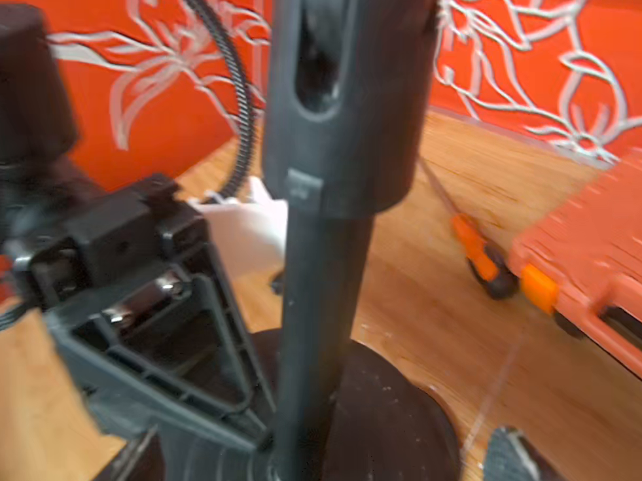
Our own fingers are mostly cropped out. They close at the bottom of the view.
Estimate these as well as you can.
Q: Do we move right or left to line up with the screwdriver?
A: Right.
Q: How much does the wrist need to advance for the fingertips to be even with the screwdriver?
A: 12.3 inches.
